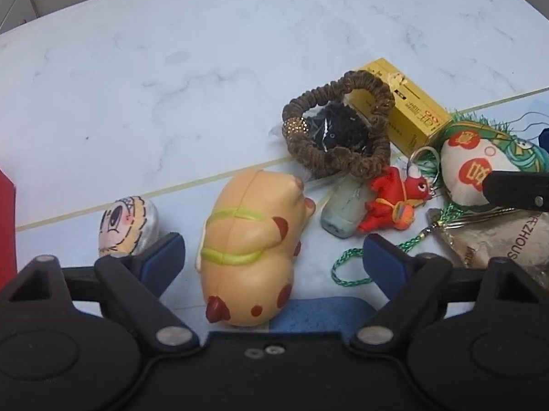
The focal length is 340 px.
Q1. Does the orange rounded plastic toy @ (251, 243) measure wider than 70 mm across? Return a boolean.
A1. False

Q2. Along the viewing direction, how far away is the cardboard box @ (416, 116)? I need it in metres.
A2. The cardboard box @ (416, 116) is at a depth of 0.203 m.

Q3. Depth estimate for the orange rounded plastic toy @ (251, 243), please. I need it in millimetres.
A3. The orange rounded plastic toy @ (251, 243) sits 140 mm from the camera.

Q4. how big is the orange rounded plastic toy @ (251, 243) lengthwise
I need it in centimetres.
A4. Physically, the orange rounded plastic toy @ (251, 243) is about 7.2 cm in length.

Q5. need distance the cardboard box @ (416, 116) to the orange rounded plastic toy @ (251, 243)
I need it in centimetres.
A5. The cardboard box @ (416, 116) and the orange rounded plastic toy @ (251, 243) are 13.3 cm apart.

